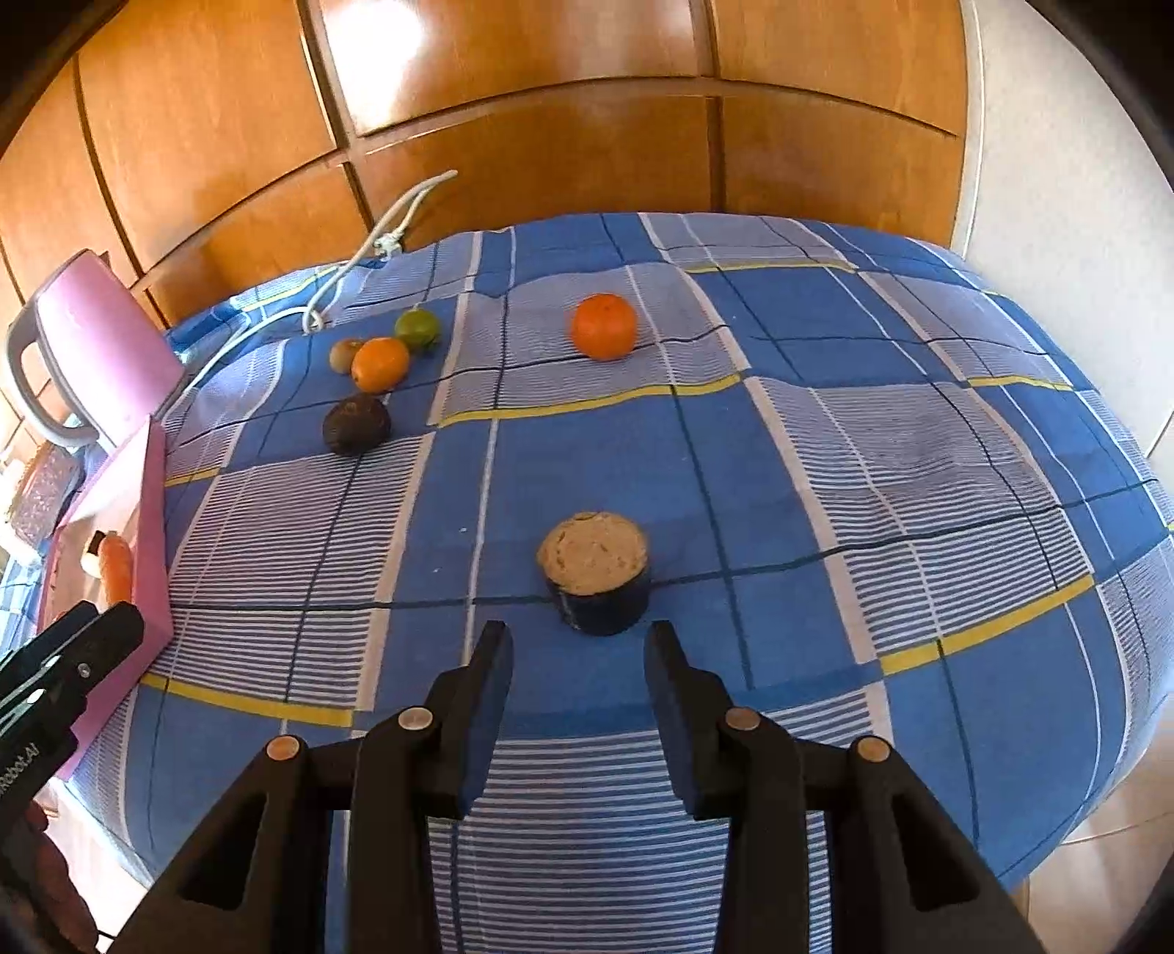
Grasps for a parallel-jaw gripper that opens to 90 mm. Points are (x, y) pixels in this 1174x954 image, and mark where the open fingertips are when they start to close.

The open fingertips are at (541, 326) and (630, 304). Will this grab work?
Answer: No

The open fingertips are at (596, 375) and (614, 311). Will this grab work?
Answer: Yes

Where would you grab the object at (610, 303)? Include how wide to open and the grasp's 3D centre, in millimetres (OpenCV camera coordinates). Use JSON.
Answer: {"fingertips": [[556, 353], [654, 329]], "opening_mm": 60, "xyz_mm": [17, -98, 245]}

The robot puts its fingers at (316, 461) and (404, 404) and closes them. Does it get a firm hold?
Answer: Yes

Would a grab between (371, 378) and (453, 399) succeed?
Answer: No

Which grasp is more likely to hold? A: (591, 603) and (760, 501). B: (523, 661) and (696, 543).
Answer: B

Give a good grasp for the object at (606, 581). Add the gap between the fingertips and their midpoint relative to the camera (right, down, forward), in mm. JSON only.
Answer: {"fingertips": [[517, 597], [677, 564]], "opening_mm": 56, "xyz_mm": [7, 23, 152]}

